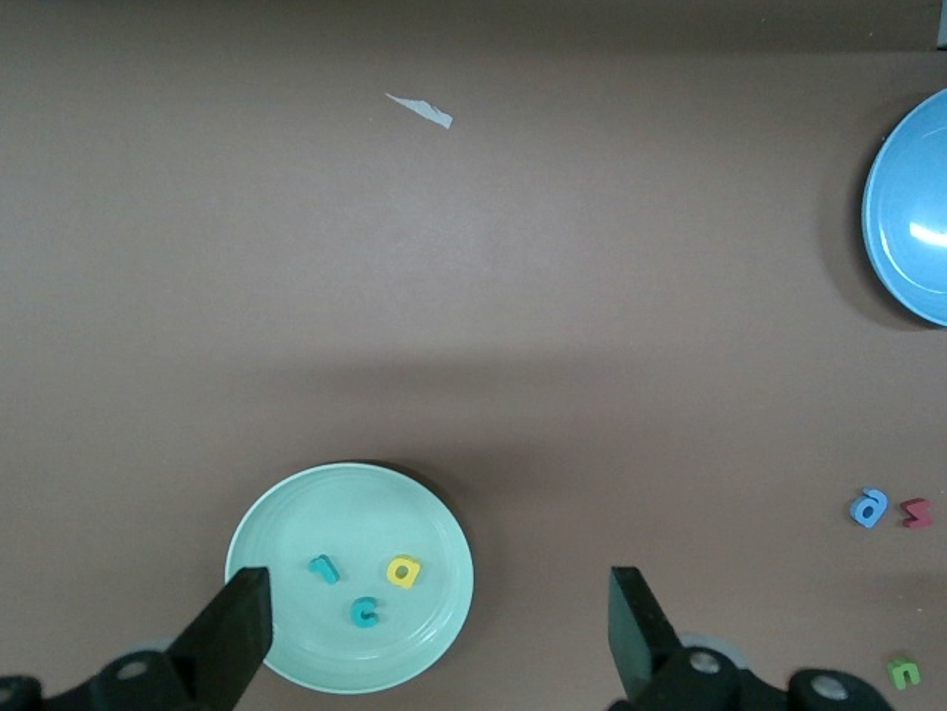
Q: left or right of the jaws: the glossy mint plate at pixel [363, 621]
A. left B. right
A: A
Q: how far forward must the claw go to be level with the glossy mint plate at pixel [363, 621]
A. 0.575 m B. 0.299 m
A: B
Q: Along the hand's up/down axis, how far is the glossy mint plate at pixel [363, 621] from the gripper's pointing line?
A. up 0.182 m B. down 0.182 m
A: B
